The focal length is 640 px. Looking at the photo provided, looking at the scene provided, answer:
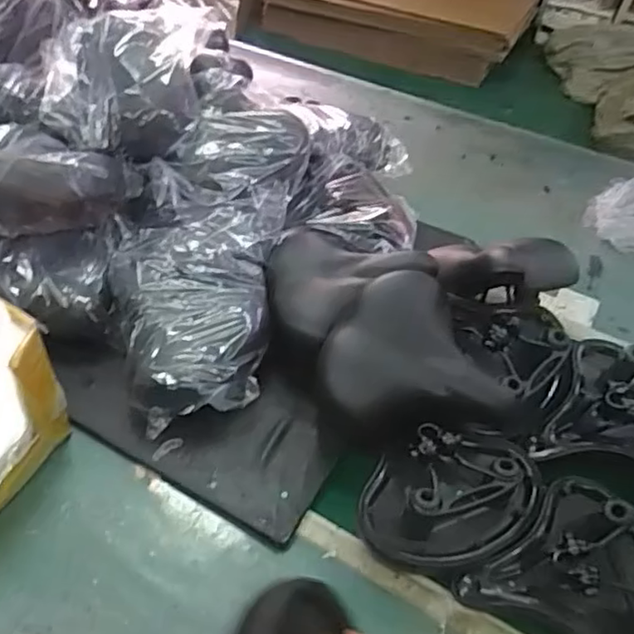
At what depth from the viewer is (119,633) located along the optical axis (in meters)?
0.712

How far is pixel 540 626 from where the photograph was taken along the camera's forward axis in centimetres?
77.4

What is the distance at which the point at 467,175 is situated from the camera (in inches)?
57.14

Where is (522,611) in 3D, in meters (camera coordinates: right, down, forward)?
(0.246, 0.359, 0.782)

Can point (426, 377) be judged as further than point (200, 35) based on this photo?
No

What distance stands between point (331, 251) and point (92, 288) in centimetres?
37.9

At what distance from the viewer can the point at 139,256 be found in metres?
0.967

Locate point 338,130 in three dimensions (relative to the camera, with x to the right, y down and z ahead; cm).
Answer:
(3.0, -34.5, 129.4)

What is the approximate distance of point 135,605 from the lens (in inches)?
29.16

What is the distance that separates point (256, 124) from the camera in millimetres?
1089

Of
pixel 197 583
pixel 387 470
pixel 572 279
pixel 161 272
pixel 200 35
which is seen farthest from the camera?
pixel 200 35

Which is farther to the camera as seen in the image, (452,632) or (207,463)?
(207,463)

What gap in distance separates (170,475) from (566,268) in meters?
0.678

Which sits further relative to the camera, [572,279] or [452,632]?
[572,279]

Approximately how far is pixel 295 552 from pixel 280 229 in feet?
1.750

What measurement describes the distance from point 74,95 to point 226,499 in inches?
26.66

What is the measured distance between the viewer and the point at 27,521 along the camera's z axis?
2.664 ft

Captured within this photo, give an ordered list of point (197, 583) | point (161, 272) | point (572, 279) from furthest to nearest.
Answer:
1. point (572, 279)
2. point (161, 272)
3. point (197, 583)

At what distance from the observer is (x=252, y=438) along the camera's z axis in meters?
0.915

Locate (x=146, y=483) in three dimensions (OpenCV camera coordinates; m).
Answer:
(-0.242, 0.236, 0.856)

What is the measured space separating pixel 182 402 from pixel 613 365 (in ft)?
2.093

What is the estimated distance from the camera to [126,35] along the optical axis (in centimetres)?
104.0

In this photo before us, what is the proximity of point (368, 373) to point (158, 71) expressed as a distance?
589 millimetres
